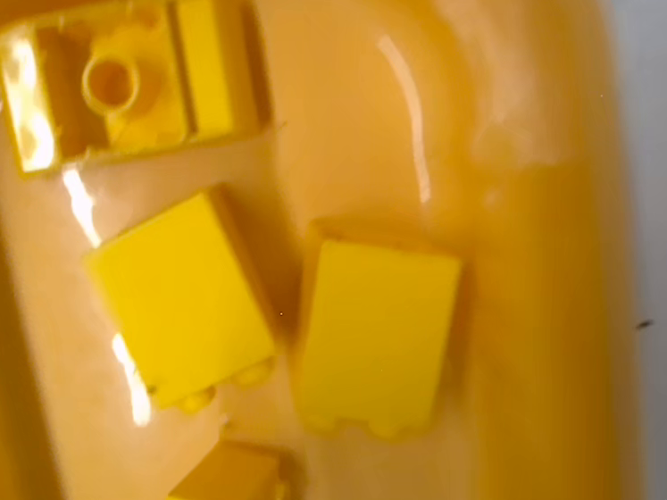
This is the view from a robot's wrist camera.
Operator: Does the yellow brick @ (171, 275) need to be pushed right or left to be horizontally centred in the photo?
Robot: Right
Operator: Is the yellow brick @ (171, 275) too wide for fingers limited to a 1.4 cm opening?
Robot: Yes
